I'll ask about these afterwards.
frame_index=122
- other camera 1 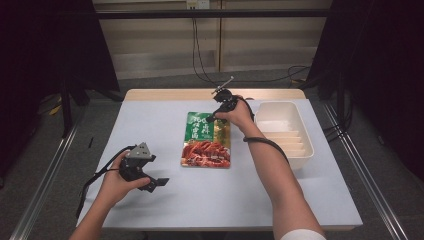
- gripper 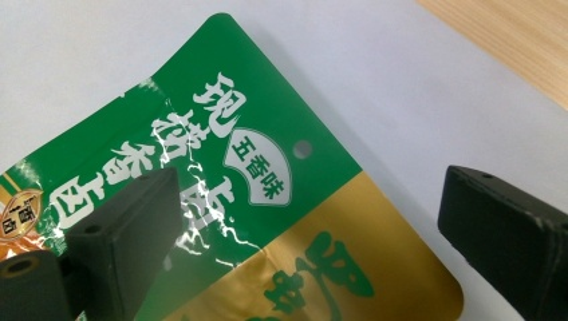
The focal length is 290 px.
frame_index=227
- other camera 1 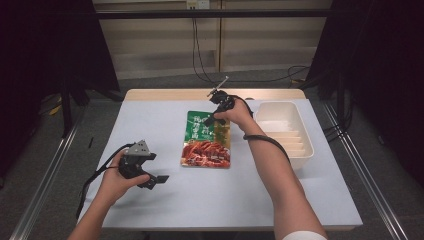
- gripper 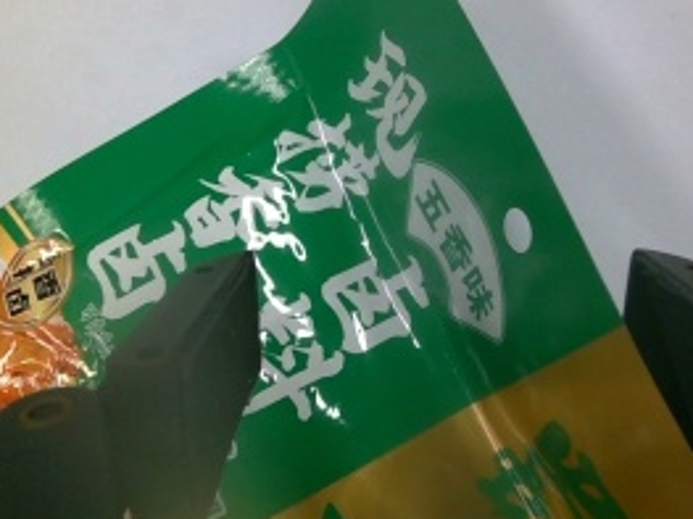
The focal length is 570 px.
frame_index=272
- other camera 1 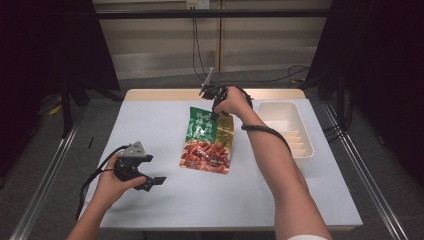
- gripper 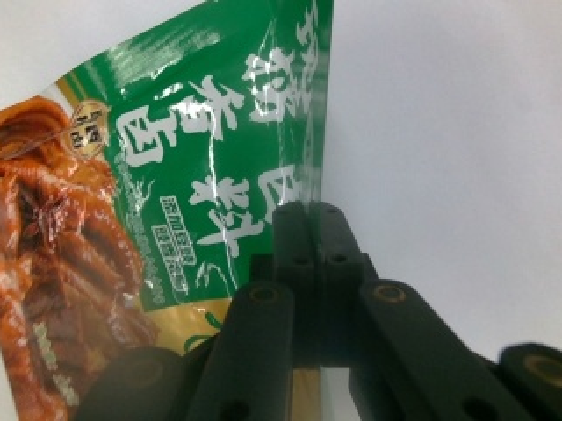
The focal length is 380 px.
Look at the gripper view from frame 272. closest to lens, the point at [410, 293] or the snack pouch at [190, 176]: the point at [410, 293]
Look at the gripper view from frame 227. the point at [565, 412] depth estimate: 4.4 inches
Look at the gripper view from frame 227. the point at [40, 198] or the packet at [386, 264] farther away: the point at [40, 198]
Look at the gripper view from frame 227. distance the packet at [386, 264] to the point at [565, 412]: 1.9 inches
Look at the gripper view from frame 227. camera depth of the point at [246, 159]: 5.7 inches
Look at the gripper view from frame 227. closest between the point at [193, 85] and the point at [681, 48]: the point at [681, 48]
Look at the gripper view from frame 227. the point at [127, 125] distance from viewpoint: 6.7 inches
